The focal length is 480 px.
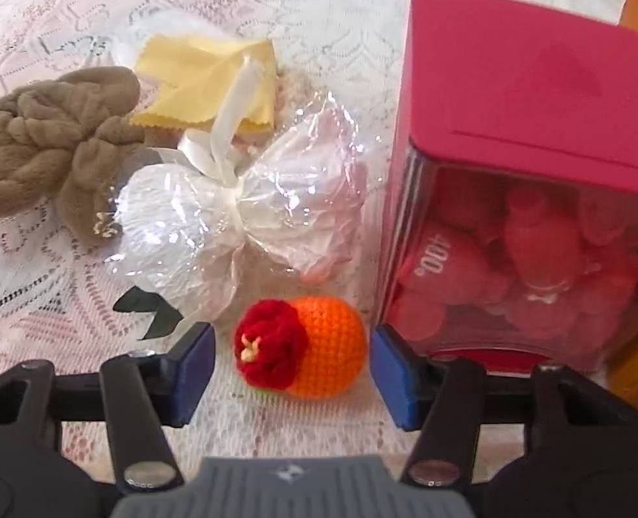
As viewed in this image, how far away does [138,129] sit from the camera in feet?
0.79

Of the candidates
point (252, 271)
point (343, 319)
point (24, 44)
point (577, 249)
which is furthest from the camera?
point (24, 44)

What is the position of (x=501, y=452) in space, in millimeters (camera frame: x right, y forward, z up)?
(74, 178, -79)

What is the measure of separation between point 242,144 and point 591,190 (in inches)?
7.22

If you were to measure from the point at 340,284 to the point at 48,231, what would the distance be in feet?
0.57

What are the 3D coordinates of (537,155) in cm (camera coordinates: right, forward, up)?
(5.9, 12.1, 2.7)

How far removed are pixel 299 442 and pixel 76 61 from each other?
375mm

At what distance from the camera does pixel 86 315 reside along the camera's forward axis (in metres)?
0.22

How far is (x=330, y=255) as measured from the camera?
0.643 ft

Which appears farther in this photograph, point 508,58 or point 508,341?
point 508,341

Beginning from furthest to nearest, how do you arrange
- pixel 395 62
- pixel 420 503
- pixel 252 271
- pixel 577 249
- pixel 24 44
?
pixel 24 44 → pixel 395 62 → pixel 252 271 → pixel 577 249 → pixel 420 503

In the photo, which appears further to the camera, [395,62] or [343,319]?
[395,62]

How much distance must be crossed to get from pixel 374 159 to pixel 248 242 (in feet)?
0.40

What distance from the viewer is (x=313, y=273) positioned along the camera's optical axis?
0.20 metres

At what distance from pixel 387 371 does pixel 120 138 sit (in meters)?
0.20

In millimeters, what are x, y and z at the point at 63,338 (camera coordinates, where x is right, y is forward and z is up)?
(-124, 214, -41)

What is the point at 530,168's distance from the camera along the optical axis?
118mm

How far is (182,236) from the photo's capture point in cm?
18.8

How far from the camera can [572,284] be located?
0.528 feet

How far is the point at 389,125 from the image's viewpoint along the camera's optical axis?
31.5cm

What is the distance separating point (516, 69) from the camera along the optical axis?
0.477ft

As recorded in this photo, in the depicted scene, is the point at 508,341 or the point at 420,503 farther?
the point at 508,341

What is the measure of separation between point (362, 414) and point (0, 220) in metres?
0.24
